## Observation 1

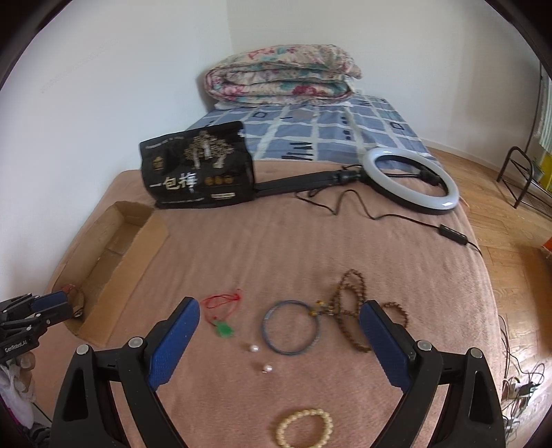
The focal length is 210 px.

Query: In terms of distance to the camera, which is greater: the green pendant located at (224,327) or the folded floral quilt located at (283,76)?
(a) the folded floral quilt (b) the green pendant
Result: (a) the folded floral quilt
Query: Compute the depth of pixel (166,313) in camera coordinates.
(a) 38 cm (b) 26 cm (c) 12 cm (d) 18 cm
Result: (b) 26 cm
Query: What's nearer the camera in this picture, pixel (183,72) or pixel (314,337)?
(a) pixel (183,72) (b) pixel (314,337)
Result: (b) pixel (314,337)
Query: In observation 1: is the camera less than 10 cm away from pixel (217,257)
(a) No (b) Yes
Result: (a) No
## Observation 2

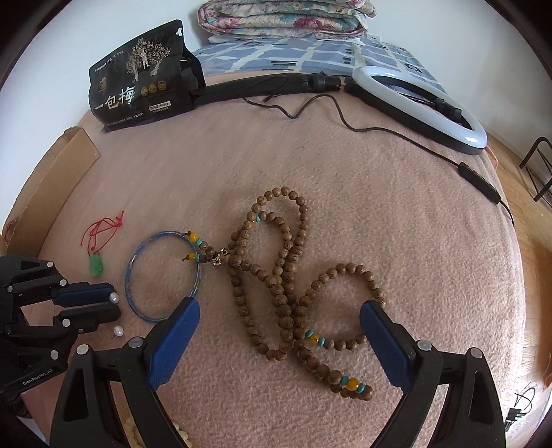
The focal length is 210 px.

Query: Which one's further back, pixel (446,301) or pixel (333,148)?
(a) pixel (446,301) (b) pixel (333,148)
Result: (b) pixel (333,148)
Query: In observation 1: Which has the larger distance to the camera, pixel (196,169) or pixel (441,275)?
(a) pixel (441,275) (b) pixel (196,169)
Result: (b) pixel (196,169)
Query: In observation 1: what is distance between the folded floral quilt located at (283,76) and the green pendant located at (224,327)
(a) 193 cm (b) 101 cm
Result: (b) 101 cm
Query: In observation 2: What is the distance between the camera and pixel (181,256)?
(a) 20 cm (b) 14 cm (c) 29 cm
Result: (b) 14 cm
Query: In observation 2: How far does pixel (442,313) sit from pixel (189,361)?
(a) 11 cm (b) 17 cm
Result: (b) 17 cm
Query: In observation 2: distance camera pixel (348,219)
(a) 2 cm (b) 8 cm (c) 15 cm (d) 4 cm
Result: (c) 15 cm
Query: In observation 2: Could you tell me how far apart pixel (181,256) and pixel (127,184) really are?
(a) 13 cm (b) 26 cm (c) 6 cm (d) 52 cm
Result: (a) 13 cm
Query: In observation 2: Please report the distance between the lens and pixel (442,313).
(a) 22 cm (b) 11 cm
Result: (b) 11 cm
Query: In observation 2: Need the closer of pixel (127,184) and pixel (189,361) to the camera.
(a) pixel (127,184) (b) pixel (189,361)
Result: (b) pixel (189,361)
